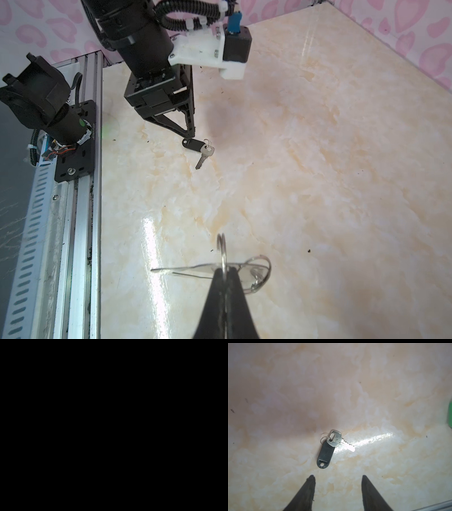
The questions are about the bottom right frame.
120 mm forward along the gripper axis — would that still leave it short of the black-tagged key at [329, 447]?

No

My fingers vs the black-tagged key at [329, 447]: how far apart, left to right?

Left by 10 mm

